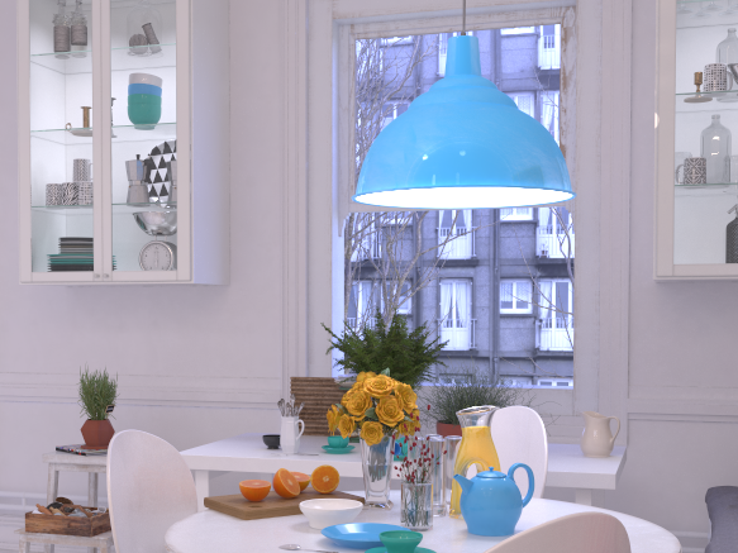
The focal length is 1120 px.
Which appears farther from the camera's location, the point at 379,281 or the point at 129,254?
the point at 379,281

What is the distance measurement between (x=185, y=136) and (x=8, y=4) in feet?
4.47

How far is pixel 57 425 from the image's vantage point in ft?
16.9

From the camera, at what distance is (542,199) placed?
305cm

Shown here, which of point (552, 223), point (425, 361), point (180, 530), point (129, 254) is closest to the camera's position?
point (180, 530)

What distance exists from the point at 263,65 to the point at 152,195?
0.79 m

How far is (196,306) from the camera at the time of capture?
4978 mm

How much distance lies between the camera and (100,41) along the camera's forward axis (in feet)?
15.4

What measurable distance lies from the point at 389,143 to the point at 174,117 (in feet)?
6.74

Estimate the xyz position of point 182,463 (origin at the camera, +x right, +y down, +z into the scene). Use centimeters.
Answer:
(-47, 47, 277)

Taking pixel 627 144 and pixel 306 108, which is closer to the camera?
pixel 627 144

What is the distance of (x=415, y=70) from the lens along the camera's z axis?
16.1ft

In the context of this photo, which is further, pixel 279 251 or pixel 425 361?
pixel 279 251

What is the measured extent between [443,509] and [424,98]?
1008 millimetres

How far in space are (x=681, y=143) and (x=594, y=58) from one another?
2.24 feet

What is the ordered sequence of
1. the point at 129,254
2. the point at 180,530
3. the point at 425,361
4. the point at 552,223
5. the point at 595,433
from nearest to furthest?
the point at 180,530, the point at 595,433, the point at 425,361, the point at 129,254, the point at 552,223

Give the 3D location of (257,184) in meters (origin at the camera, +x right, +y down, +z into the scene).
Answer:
(-0.49, -0.40, 4.92)

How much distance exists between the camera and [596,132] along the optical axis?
15.0 feet

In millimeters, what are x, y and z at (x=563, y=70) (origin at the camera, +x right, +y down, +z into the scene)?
(796, -842, 4723)

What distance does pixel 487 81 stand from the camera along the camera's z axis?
285cm

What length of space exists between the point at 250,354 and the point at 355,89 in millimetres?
1248

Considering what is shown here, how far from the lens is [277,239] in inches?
192

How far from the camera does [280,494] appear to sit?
2.77 meters
